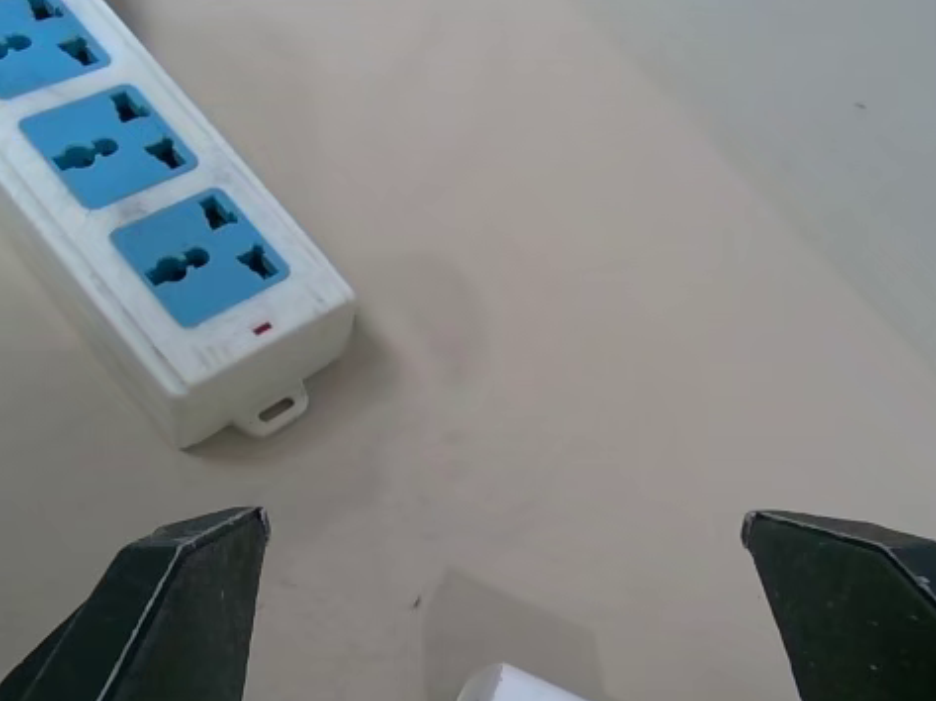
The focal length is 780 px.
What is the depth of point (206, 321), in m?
0.19
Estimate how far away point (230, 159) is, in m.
0.21
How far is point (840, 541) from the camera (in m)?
0.08
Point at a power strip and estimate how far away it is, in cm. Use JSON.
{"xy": [192, 284], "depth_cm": 19.3}
